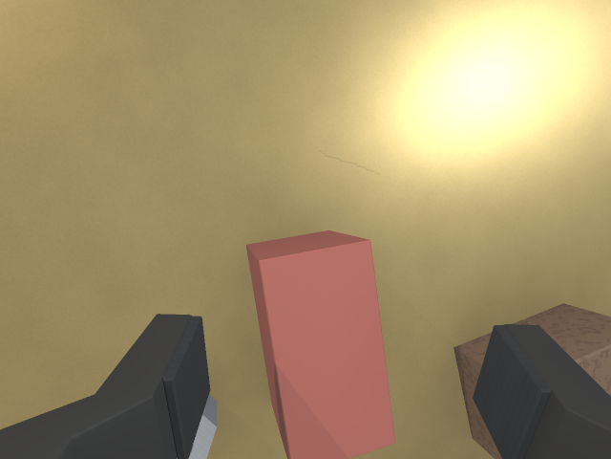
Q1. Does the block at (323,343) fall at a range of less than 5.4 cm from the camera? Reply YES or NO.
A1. NO

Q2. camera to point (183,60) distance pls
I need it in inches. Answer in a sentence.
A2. From the viewpoint of this photo, point (183,60) is 5.1 in away.

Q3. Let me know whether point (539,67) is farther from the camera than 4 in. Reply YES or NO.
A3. YES

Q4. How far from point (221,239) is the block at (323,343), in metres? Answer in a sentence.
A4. In the real scene, the block at (323,343) and point (221,239) are separated by 0.057 m, point to point.

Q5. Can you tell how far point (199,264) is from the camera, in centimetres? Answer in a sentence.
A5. Point (199,264) appears at a camera distance of 13.5 cm.

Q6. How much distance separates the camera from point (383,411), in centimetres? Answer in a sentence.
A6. The depth of point (383,411) is 11.2 cm.

